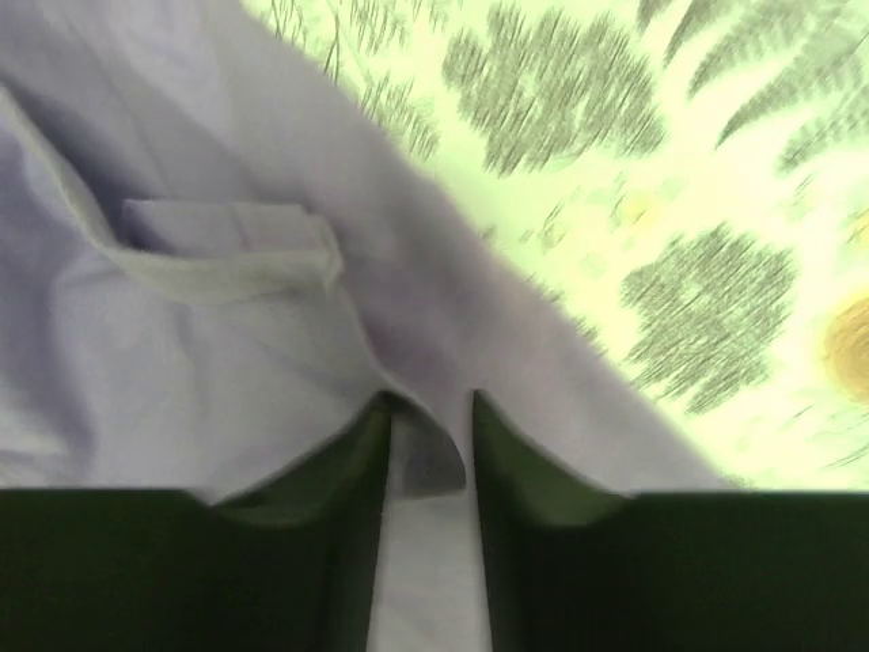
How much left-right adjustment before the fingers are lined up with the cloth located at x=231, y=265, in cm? 6 cm left
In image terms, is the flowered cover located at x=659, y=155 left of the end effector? No
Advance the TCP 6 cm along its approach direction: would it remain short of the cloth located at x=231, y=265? No
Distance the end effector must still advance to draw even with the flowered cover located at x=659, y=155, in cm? Approximately 7 cm
